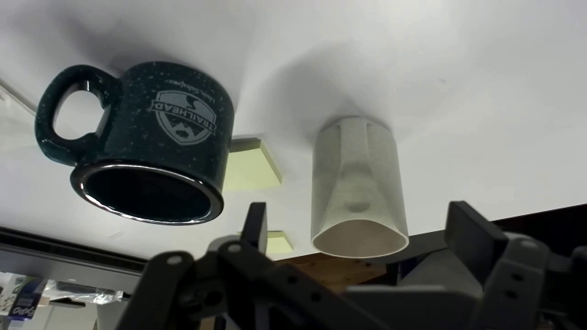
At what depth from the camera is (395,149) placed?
12.20 inches

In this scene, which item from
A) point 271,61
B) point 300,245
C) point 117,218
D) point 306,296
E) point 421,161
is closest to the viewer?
point 306,296

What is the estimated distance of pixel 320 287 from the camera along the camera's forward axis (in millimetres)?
88

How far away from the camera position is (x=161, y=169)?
206mm

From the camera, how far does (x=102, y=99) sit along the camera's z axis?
243mm

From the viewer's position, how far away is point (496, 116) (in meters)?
0.29

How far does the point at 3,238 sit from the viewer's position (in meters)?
0.57

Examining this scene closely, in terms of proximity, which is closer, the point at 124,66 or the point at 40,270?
the point at 124,66

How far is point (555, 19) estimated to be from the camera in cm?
20.8

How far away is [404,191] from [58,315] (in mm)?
3904

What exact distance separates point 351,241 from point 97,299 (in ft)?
3.26

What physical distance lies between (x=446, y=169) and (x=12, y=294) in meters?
1.03

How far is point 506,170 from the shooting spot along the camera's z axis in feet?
1.21

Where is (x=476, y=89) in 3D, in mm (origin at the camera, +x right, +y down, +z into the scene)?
(140, -61, 262)

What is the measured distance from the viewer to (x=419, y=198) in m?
0.43

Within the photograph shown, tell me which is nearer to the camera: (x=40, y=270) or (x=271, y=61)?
(x=271, y=61)

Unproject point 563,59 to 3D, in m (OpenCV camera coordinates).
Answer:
(0.186, -0.075, 0.235)

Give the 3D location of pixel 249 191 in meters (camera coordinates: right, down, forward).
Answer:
(-0.059, 0.030, 0.427)

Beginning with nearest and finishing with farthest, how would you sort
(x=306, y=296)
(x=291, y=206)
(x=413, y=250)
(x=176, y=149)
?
(x=306, y=296), (x=176, y=149), (x=291, y=206), (x=413, y=250)

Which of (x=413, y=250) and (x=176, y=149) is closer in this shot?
(x=176, y=149)

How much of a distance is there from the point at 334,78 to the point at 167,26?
121 mm

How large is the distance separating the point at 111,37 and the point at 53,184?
290 mm

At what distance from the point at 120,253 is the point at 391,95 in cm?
64.6
